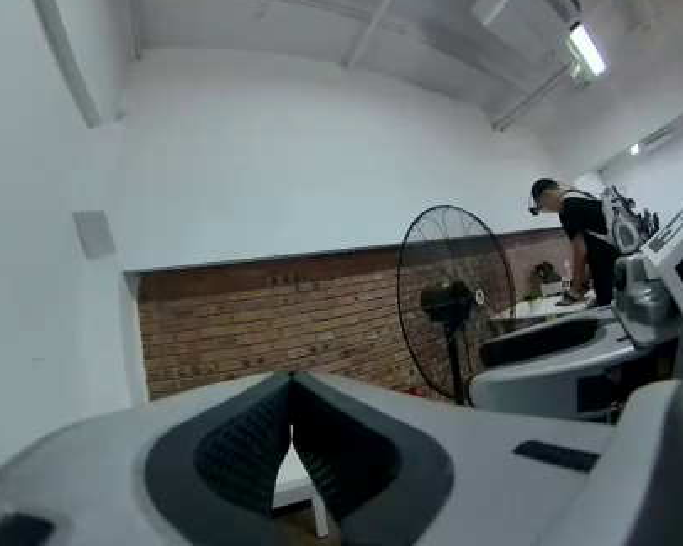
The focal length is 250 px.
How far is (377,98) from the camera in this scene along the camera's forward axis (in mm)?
1994

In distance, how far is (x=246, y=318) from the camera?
1271mm

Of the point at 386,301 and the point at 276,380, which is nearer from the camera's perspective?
the point at 276,380

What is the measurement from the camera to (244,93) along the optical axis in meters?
1.388

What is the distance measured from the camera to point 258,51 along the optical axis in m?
1.541

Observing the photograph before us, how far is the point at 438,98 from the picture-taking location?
2.528m

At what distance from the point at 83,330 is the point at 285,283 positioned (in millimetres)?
1027

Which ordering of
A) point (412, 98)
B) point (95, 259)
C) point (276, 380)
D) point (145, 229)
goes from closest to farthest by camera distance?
point (276, 380) < point (95, 259) < point (145, 229) < point (412, 98)

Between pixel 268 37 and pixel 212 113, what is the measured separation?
0.933 m

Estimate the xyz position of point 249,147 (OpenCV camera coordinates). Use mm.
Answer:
(-523, -752, 1318)

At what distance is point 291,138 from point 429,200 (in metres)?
1.130

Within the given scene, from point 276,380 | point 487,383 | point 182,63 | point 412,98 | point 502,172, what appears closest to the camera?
point 276,380

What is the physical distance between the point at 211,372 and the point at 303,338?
1.726 ft

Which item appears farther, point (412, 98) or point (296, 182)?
point (412, 98)

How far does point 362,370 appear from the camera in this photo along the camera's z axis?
151.4cm

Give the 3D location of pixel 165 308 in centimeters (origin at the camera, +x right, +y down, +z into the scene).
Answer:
(-87.5, 19.7, 108.4)

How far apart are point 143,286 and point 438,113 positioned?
304.9cm

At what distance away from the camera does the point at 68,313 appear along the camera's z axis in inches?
23.88

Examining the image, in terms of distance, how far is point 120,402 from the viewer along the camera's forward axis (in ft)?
2.456

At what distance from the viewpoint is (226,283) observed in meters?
1.256

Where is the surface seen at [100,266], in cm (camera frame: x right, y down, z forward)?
(-104.6, -0.9, 80.4)

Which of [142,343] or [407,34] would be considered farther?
[407,34]

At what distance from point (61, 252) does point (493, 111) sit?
15.823 feet
